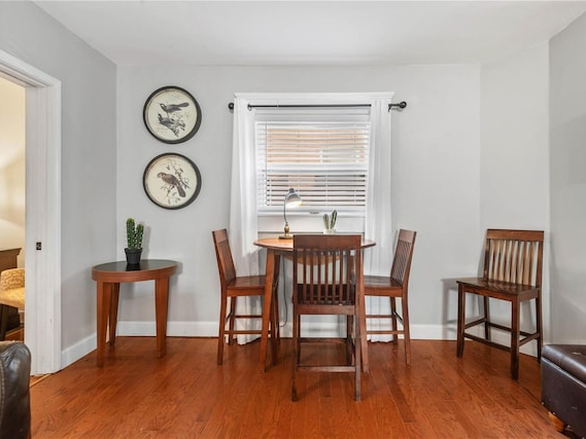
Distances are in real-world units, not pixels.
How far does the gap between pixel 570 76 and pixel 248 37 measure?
232cm

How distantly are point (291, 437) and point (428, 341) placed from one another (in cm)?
168

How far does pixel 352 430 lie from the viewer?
1673 mm

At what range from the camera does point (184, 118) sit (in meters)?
2.98

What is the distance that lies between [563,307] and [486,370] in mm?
722

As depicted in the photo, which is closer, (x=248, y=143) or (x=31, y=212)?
(x=31, y=212)

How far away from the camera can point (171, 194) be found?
2991 mm

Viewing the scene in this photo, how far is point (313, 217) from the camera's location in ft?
9.63

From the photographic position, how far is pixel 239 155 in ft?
9.37

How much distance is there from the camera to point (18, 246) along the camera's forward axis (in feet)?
11.1

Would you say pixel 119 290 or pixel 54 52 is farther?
pixel 119 290

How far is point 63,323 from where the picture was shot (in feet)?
7.96

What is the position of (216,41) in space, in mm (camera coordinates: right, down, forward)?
(-581, -1367, 2555)

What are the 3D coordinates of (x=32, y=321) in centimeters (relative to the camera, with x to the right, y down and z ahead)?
(-178, 70, 233)

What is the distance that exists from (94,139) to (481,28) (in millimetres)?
3069

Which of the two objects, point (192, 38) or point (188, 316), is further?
point (188, 316)

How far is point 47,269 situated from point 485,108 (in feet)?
11.9

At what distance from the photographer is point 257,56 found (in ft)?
9.08

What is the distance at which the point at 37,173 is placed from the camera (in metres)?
2.32

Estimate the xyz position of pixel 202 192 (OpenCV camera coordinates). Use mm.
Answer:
(-810, -241, 2997)

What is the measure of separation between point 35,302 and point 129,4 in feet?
6.83
